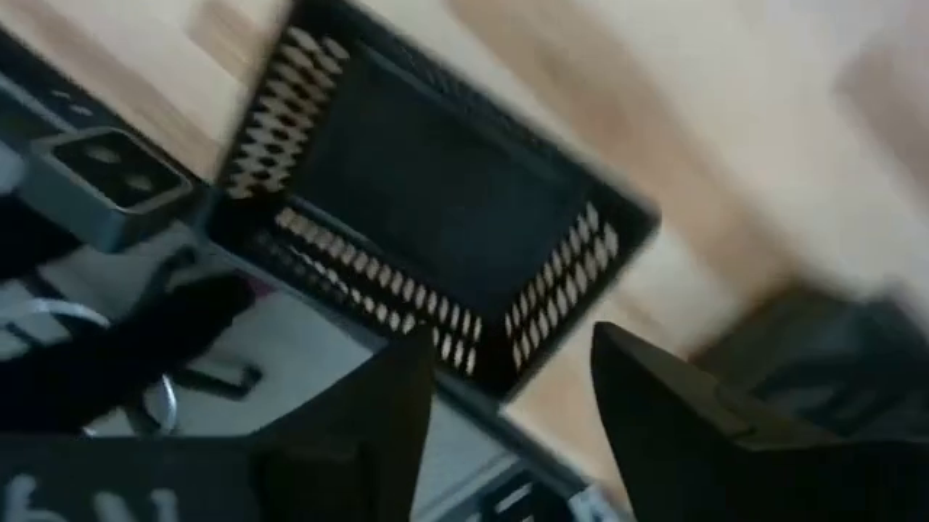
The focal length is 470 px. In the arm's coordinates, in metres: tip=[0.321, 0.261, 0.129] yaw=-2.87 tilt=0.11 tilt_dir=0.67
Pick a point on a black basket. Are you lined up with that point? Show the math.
Black basket: at (398, 200)
Spot straight below the gripper: (518, 198)
Error right in the image ≈ -0.060 m
Error up in the image ≈ -0.002 m
Image right, in the arm's axes = (cos(yaw), sin(yaw)) = (cos(-2.87), sin(-2.87)) = (-0.963, -0.268)
Image up, in the arm's axes = (-sin(yaw), cos(yaw)) = (0.268, -0.963)
Move = error right × image right + error up × image up = -0.060 × (-0.963, -0.268) + (-0.002) × (0.268, -0.963) = (0.057, 0.018) m
New position = tip + move = (0.321, 0.261) + (0.057, 0.018) = (0.378, 0.279) m
Distance to move = √(0.057² + 0.018²) = 0.060 m
Lined up (within 0.02 m)? 0.060 ≥ 0.02, so no
